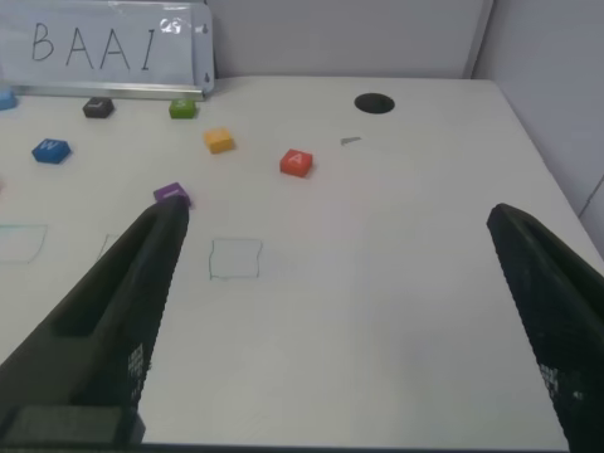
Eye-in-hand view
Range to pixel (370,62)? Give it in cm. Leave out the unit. 65.6
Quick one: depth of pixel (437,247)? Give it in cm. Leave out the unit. 40.9
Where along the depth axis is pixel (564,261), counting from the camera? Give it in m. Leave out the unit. 0.097
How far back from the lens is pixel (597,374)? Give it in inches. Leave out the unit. 3.1
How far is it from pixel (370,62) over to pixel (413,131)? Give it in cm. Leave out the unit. 17.3
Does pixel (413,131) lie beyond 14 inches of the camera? Yes
